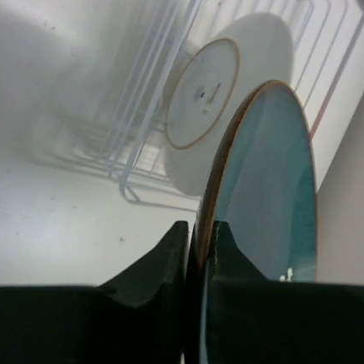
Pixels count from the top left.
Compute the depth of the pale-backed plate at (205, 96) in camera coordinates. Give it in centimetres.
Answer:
about 35.0 cm
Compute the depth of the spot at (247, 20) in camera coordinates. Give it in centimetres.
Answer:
about 34.0 cm
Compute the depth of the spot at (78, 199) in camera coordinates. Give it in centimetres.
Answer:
about 43.8 cm
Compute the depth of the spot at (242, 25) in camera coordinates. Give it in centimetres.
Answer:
about 34.1 cm
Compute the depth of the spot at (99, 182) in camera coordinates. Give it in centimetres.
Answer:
about 44.8 cm
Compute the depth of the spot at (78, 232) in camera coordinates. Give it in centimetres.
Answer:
about 45.6 cm
